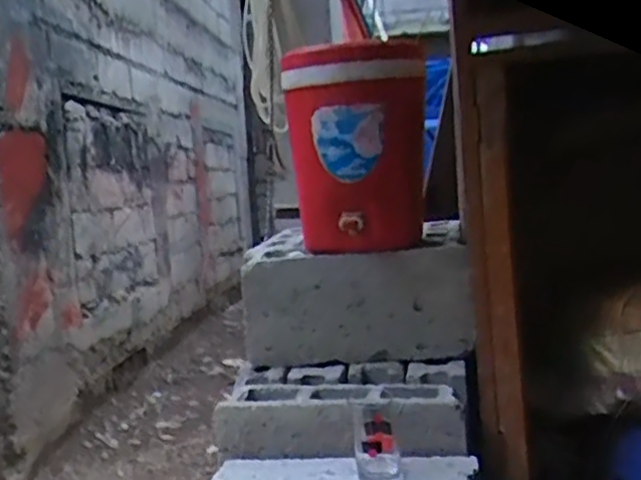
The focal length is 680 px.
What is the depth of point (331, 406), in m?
1.065
